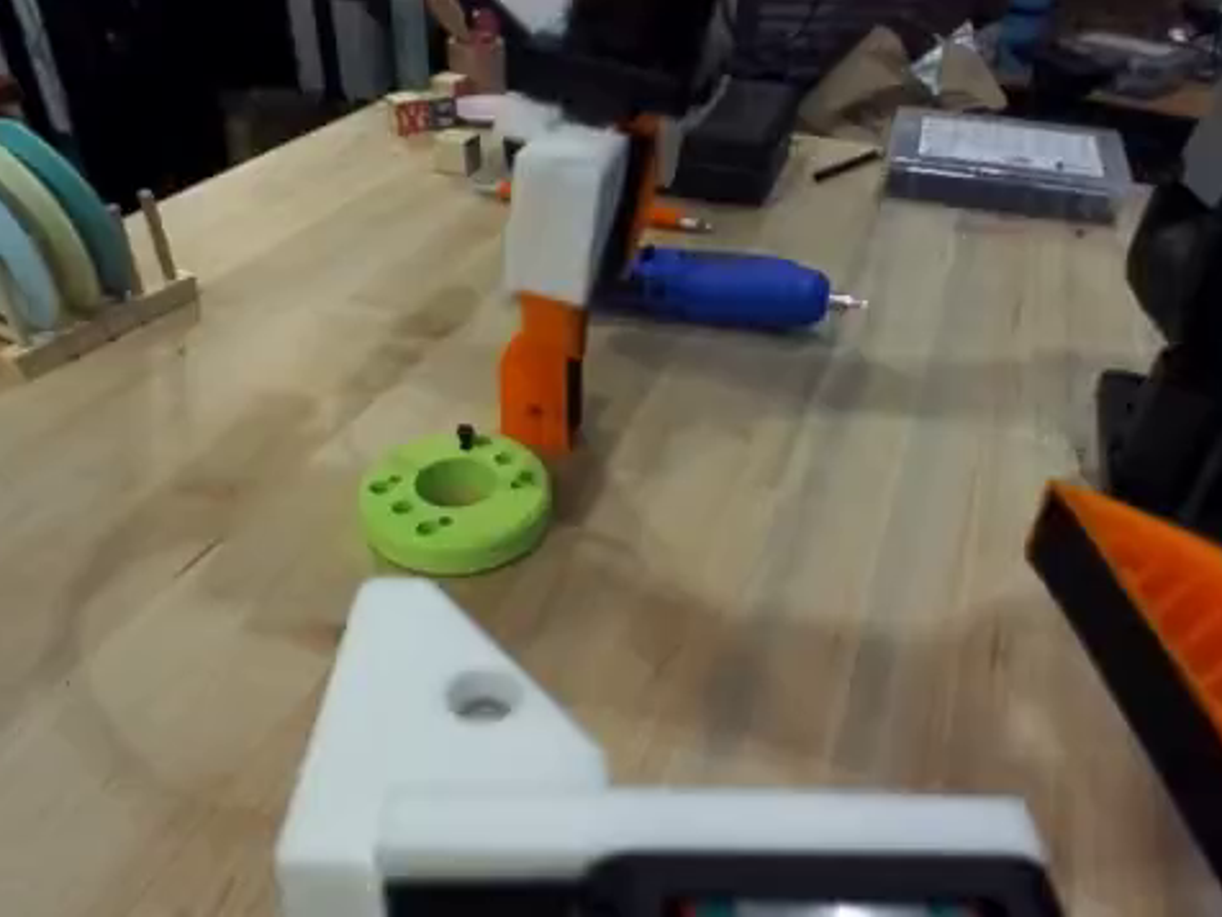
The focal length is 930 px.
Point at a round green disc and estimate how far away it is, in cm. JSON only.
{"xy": [455, 502], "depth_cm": 45.1}
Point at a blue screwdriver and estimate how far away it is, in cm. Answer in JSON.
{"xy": [712, 288], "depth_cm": 58.1}
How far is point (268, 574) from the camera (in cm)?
41.1
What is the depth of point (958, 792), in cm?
33.4
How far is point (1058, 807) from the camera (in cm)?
33.0
